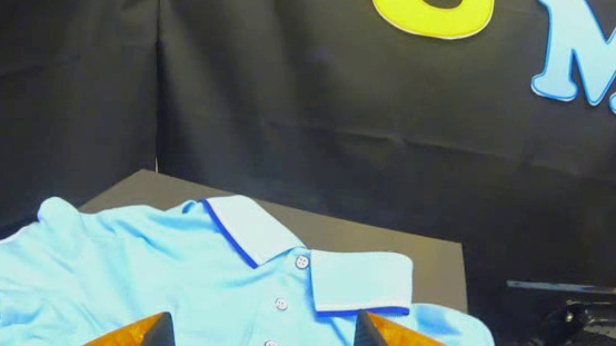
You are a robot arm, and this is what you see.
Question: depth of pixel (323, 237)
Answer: 32.5 centimetres

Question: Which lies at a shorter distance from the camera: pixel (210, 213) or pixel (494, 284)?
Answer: pixel (210, 213)

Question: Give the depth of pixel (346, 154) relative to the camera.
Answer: 85.1 centimetres

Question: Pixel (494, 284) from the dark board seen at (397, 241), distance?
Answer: 70.2 centimetres

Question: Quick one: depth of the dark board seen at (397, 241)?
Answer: 32.9 centimetres

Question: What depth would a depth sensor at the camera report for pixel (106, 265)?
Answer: 22.7 centimetres

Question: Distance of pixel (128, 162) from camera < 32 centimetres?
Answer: no

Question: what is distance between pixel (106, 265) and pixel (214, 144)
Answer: 64.4 centimetres

